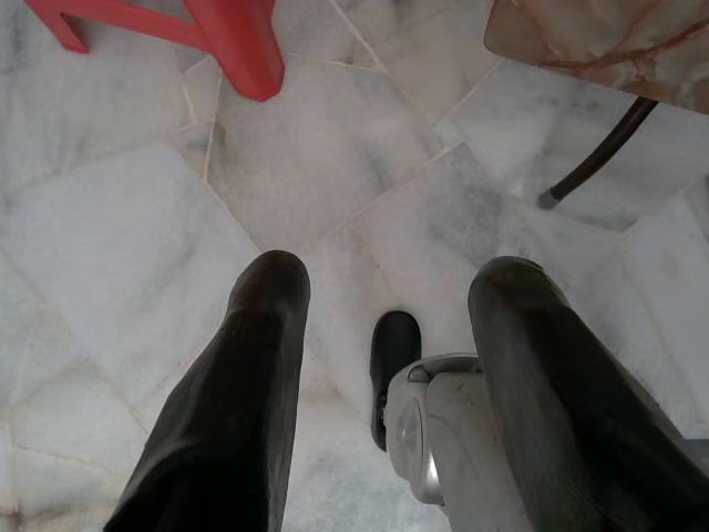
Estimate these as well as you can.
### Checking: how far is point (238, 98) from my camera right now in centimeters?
68

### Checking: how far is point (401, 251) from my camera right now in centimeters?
66

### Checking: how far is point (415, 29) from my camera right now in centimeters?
68

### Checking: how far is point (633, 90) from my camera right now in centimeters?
42

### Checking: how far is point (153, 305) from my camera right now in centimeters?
66

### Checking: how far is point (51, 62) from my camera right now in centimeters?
68

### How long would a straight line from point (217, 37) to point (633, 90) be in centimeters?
45

